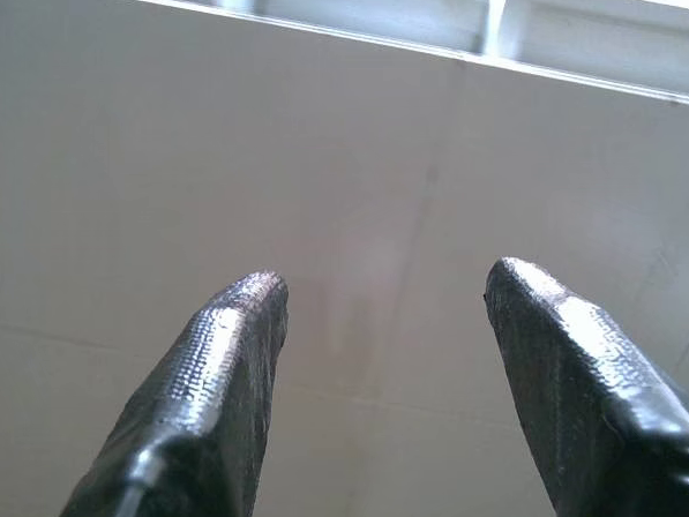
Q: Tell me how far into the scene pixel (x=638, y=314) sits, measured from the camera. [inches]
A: 13 in.
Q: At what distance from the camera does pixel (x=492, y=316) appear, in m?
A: 0.10 m.
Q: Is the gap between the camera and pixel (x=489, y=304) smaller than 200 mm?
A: Yes.
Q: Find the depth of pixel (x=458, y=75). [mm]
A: 283 mm.
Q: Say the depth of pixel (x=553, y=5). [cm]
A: 32 cm.
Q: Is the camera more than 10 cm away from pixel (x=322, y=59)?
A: Yes.
